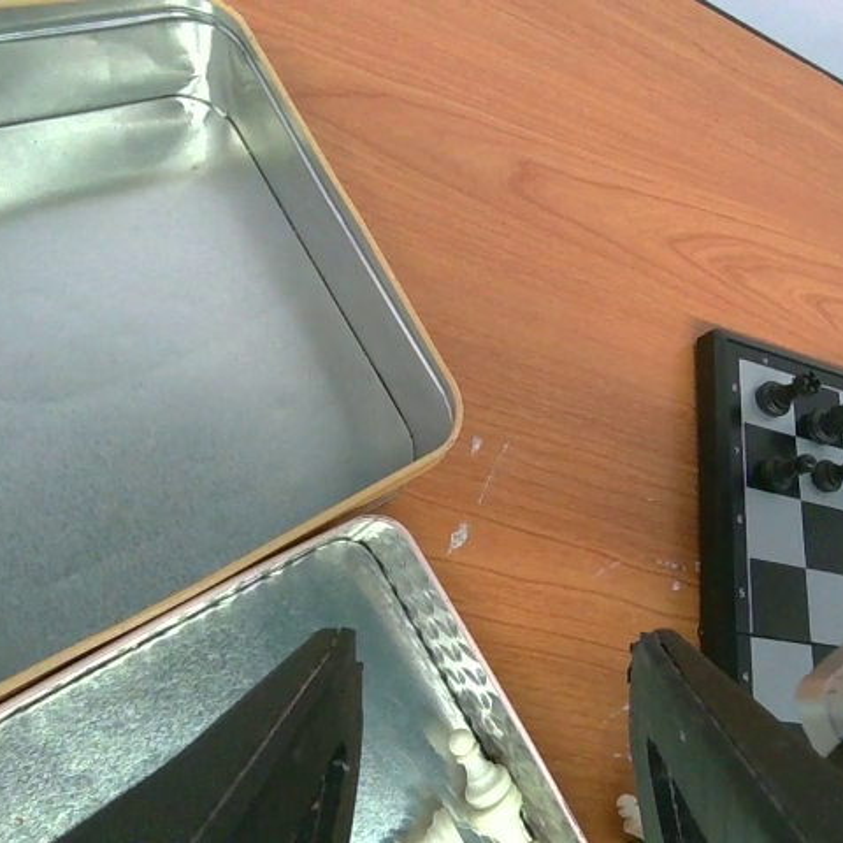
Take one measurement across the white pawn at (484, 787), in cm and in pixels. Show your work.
Actual size: about 1.6 cm
Edge pixels: (463, 793), (511, 781)
Size in the image = sqrt((511 - 463)^2 + (793 - 781)^2) = 49 px
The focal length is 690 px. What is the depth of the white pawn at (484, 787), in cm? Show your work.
Depth = focal length * actual size / size in the image = 690 * 1.6 / 49 = 22.5 cm
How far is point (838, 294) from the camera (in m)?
0.400
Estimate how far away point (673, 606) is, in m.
0.291
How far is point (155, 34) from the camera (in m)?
0.235
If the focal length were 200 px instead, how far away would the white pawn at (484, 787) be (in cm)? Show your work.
Depth = focal length * actual size / size in the image = 200 * 1.6 / 49 = 6.5 cm
